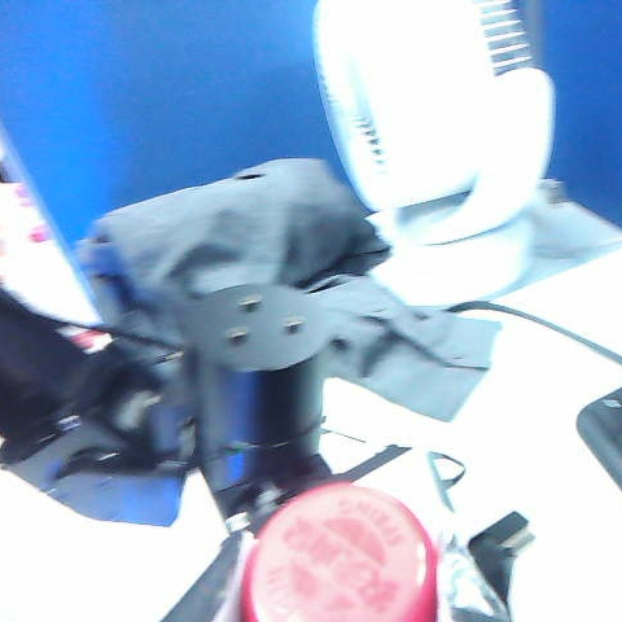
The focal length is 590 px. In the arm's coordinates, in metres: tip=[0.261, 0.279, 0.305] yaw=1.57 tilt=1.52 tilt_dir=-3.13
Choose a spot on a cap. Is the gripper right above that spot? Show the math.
Cap: at (338, 560)
Spot straight below the gripper: (343, 538)
Offset right in the image ≈ 0.001 m
Offset up in the image ≈ -0.006 m
Image right, in the arm's axes = (cos(yaw), sin(yaw)) = (cos(1.57), sin(1.57)) = (0.001, 1.000)
Image up, in the arm's axes = (-sin(yaw), cos(yaw)) = (-1.000, 0.001)
Move = offset right · image right + offset up · image up = 0.001 · (0.001, 1.000) + (-0.006) · (-1.000, 0.001) = (0.006, 0.001) m
Goal = tip + move = (0.261, 0.279) + (0.006, 0.001) = (0.267, 0.280) m
Distance to move = √(0.006² + 0.001²) = 0.006 m
Lined up (within 0.02 m)? 0.006 < 0.02, so yes
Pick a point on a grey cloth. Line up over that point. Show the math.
Grey cloth: at (237, 232)
Spot straight below the gripper: (343, 538)
Offset right in the image ≈ -0.148 m
Offset up in the image ≈ 0.368 m
Image right, in the arm's axes = (cos(yaw), sin(yaw)) = (cos(1.57), sin(1.57)) = (0.001, 1.000)
Image up, in the arm's axes = (-sin(yaw), cos(yaw)) = (-1.000, 0.001)
Move = offset right · image right + offset up · image up = -0.148 · (0.001, 1.000) + 0.368 · (-1.000, 0.001) = (-0.368, -0.148) m
Goal = tip + move = (0.261, 0.279) + (-0.368, -0.148) = (-0.107, 0.131) m
Distance to move = √((-0.368)² + (-0.148)²) = 0.397 m
Already lined up (within 0.02 m)? 0.397 ≥ 0.02, so no
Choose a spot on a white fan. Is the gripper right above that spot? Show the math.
White fan: at (429, 130)
Spot straight below the gripper: (343, 538)
Offset right in the image ≈ 0.014 m
Offset up in the image ≈ 0.433 m
Image right, in the arm's axes = (cos(yaw), sin(yaw)) = (cos(1.57), sin(1.57)) = (0.001, 1.000)
Image up, in the arm's axes = (-sin(yaw), cos(yaw)) = (-1.000, 0.001)
Move = offset right · image right + offset up · image up = 0.014 · (0.001, 1.000) + 0.433 · (-1.000, 0.001) = (-0.433, 0.014) m
Goal = tip + move = (0.261, 0.279) + (-0.433, 0.014) = (-0.172, 0.293) m
Distance to move = √((-0.433)² + 0.014²) = 0.433 m
Lined up (within 0.02 m)? 0.433 ≥ 0.02, so no
